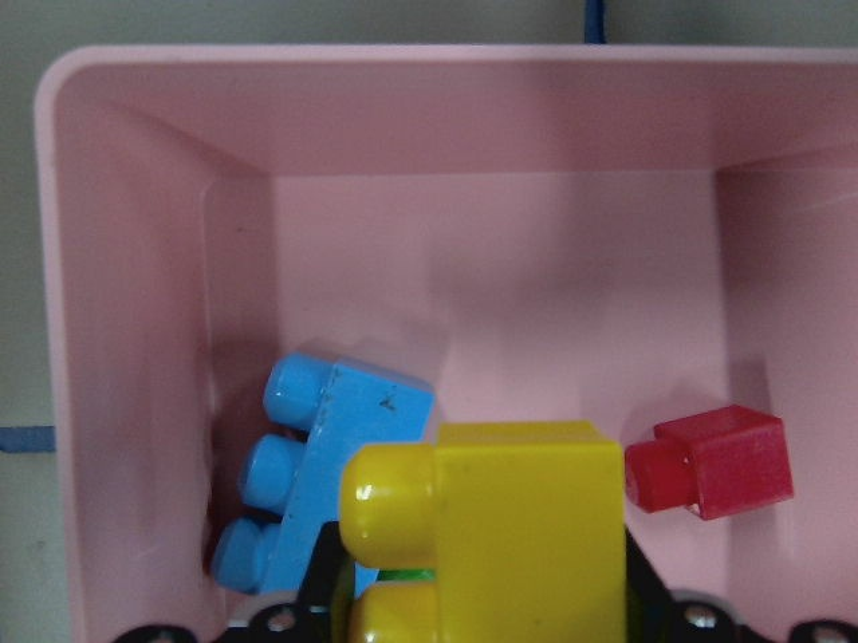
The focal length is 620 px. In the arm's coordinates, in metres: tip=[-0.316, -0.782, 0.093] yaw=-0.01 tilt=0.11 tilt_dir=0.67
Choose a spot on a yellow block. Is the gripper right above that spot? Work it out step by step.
Yellow block: pixel (511, 508)
Spot straight below the gripper: (480, 546)
Error right in the picture ≈ 0.003 m
Error up in the picture ≈ 0.018 m
Picture right, in the arm's axes = (cos(yaw), sin(yaw)) = (cos(-0.01), sin(-0.01)) = (1.000, -0.010)
Picture up, in the arm's axes = (-sin(yaw), cos(yaw)) = (0.010, 1.000)
Move = error right × picture right + error up × picture up = 0.003 × (1.000, -0.010) + 0.018 × (0.010, 1.000) = (0.003, 0.018) m
Goal = tip + move = (-0.316, -0.782) + (0.003, 0.018) = (-0.313, -0.764) m
Distance to move = √(0.003² + 0.018²) = 0.018 m
Lined up (within 0.02 m)? 0.018 < 0.02, so yes
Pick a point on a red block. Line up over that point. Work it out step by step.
Red block: pixel (719, 462)
Spot straight below the gripper: (480, 546)
Error right in the picture ≈ 0.096 m
Error up in the picture ≈ 0.004 m
Picture right, in the arm's axes = (cos(yaw), sin(yaw)) = (cos(-0.01), sin(-0.01)) = (1.000, -0.010)
Picture up, in the arm's axes = (-sin(yaw), cos(yaw)) = (0.010, 1.000)
Move = error right × picture right + error up × picture up = 0.096 × (1.000, -0.010) + 0.004 × (0.010, 1.000) = (0.096, 0.003) m
Goal = tip + move = (-0.316, -0.782) + (0.096, 0.003) = (-0.220, -0.779) m
Distance to move = √(0.096² + 0.003²) = 0.096 m
Lined up before the move (within 0.02 m)? 0.096 ≥ 0.02, so no
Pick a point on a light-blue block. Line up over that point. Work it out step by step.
Light-blue block: pixel (350, 402)
Spot straight below the gripper: (480, 546)
Error right in the picture ≈ -0.035 m
Error up in the picture ≈ 0.030 m
Picture right, in the arm's axes = (cos(yaw), sin(yaw)) = (cos(-0.01), sin(-0.01)) = (1.000, -0.010)
Picture up, in the arm's axes = (-sin(yaw), cos(yaw)) = (0.010, 1.000)
Move = error right × picture right + error up × picture up = -0.035 × (1.000, -0.010) + 0.030 × (0.010, 1.000) = (-0.035, 0.030) m
Goal = tip + move = (-0.316, -0.782) + (-0.035, 0.030) = (-0.351, -0.752) m
Distance to move = √((-0.035)² + 0.030²) = 0.046 m
Lined up before the move (within 0.02 m)? 0.046 ≥ 0.02, so no
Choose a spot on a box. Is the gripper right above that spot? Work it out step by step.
Box: pixel (606, 235)
Spot straight below the gripper: (480, 546)
Error right in the picture ≈ 0.065 m
Error up in the picture ≈ 0.089 m
Picture right, in the arm's axes = (cos(yaw), sin(yaw)) = (cos(-0.01), sin(-0.01)) = (1.000, -0.010)
Picture up, in the arm's axes = (-sin(yaw), cos(yaw)) = (0.010, 1.000)
Move = error right × picture right + error up × picture up = 0.065 × (1.000, -0.010) + 0.089 × (0.010, 1.000) = (0.066, 0.088) m
Goal = tip + move = (-0.316, -0.782) + (0.066, 0.088) = (-0.250, -0.694) m
Distance to move = √(0.066² + 0.088²) = 0.110 m
Lined up (within 0.02 m)? 0.110 ≥ 0.02, so no
